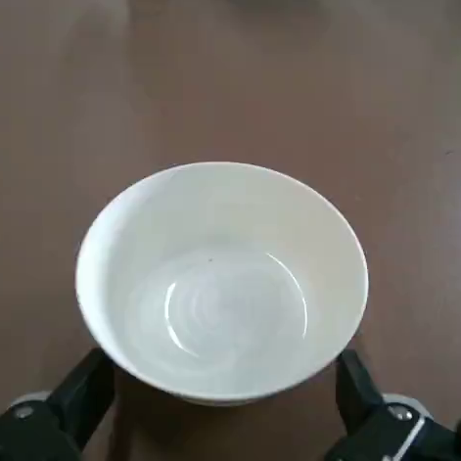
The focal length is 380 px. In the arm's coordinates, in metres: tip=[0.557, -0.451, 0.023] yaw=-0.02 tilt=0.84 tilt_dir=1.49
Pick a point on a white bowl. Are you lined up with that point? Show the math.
White bowl: pixel (220, 284)
Going straight down, the gripper lands at: (227, 361)
Offset right in the image: about -0.005 m
Offset up in the image: about 0.036 m
Image right, in the arm's axes = (cos(yaw), sin(yaw)) = (cos(-0.02), sin(-0.02)) = (1.000, -0.020)
Image up, in the arm's axes = (-sin(yaw), cos(yaw)) = (0.020, 1.000)
Move = offset right * image right + offset up * image up = -0.005 * (1.000, -0.020) + 0.036 * (0.020, 1.000) = (-0.004, 0.036) m
New position = tip + move = (0.557, -0.451) + (-0.004, 0.036) = (0.553, -0.415) m
Distance to move = sqrt((-0.004)^2 + 0.036^2) = 0.036 m
Lined up (within 0.02 m)? 0.036 >= 0.02, so no
